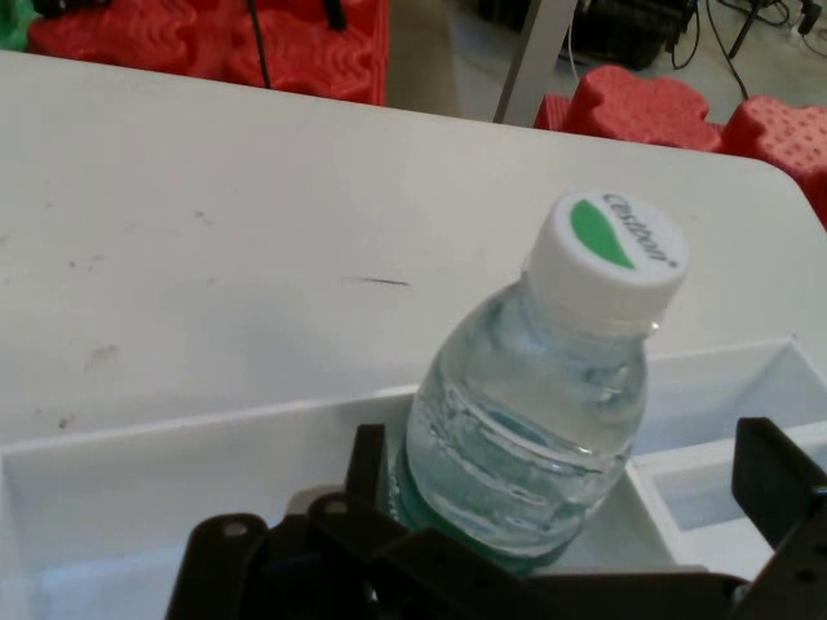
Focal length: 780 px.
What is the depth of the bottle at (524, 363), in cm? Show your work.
Real span ≈ 5.2 cm
Endpoints: (453, 331), (641, 416)
Apparent span = √((641 - 453)² + (416 - 331)²) = 206 px
Distance from the camera = focal length × real span / apparent span = 780 × 5.2 / 206 = 19.7 cm
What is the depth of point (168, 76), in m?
0.501
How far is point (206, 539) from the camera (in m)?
0.122
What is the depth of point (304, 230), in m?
0.430
